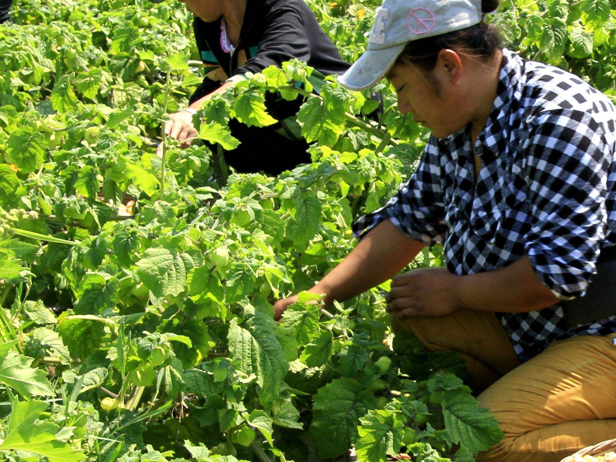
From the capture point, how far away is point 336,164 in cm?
313

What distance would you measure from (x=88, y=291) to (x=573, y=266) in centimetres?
117

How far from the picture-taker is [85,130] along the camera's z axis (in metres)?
3.56

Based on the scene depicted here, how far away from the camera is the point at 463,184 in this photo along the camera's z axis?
120 inches

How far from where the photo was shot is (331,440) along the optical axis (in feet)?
8.92

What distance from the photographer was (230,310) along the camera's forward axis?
2705 mm

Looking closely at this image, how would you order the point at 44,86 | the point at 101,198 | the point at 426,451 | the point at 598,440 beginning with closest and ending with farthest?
1. the point at 426,451
2. the point at 598,440
3. the point at 101,198
4. the point at 44,86

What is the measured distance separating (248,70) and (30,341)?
139cm

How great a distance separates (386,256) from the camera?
316cm

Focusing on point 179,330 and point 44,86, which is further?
point 44,86

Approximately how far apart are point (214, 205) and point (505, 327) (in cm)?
88

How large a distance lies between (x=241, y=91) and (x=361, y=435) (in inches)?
51.0

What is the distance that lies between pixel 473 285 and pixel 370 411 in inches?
18.9

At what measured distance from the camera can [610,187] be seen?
278cm

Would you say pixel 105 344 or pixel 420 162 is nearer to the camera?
pixel 105 344

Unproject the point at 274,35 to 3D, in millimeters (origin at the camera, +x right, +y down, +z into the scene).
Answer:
(-117, -693, 3967)

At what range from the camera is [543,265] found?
106 inches

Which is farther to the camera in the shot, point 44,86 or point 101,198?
point 44,86

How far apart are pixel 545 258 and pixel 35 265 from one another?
156 centimetres

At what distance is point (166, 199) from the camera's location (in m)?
3.14

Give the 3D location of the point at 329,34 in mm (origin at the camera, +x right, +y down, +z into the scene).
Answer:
(89, -822, 4680)

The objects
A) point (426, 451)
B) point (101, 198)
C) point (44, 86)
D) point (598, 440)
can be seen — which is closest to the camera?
point (426, 451)

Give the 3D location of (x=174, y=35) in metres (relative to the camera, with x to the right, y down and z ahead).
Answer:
(-0.54, -0.79, 4.54)
